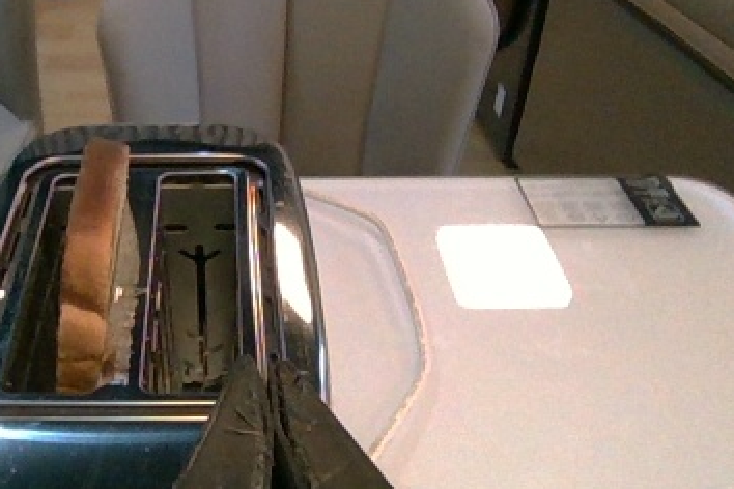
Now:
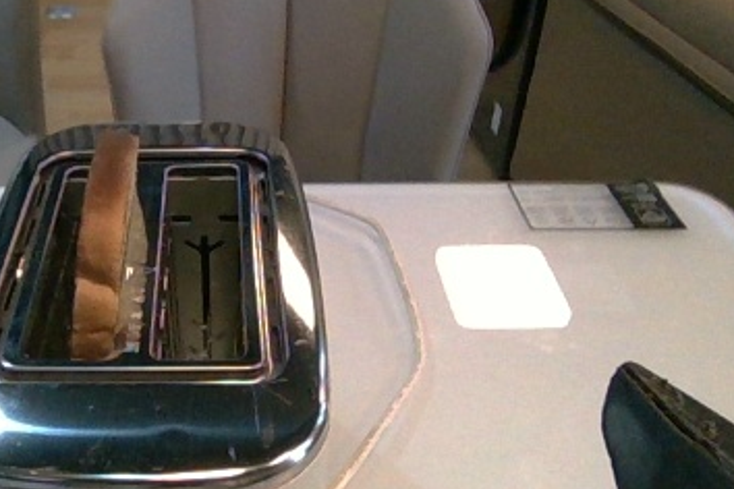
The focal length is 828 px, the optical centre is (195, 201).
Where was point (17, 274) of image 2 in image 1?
out of view
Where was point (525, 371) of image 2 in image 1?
[533, 378]
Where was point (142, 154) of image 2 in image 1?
[133, 161]
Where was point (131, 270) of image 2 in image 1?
[120, 291]
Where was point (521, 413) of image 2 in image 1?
[529, 422]
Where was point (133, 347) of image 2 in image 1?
[122, 378]
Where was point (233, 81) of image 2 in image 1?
[232, 67]
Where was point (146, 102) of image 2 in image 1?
[142, 89]
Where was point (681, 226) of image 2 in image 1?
[694, 224]
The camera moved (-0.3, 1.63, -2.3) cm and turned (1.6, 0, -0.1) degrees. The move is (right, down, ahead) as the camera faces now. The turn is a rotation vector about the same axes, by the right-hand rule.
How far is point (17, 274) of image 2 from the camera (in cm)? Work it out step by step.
Same point in image 1: out of view, so can't triangulate
Depth by eye ≈ 37.2 cm
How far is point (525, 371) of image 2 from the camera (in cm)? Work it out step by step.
Same point in image 1: (533, 378)
Lens distortion: small
Without the rotation = (533, 378) rotated by (-1.6, 0, 0.1) degrees = (535, 403)
Disparity in y = 403 − 371 = 32 px
Pixels from centre = 403 − 201 = 202 px
Depth = (focal length × move down − pixels from centre × move ahead) / disparity = (828 × 1.63 − 202 × (-2.3)) / 32 = (1349.64 − (-464.6)) / 32 = 1814.24 / 32 = 56.7 cm
